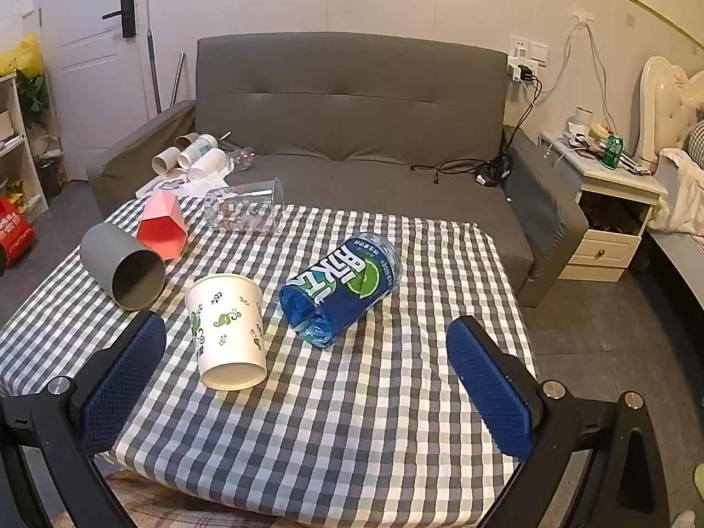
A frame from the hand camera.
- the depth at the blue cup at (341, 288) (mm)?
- 273 mm
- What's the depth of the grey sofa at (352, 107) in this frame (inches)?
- 44 in
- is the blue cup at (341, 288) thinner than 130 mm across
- Yes
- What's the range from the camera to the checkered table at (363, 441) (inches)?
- 8 in
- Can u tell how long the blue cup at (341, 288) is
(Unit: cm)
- 12 cm
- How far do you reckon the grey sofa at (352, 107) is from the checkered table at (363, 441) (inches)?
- 42 in
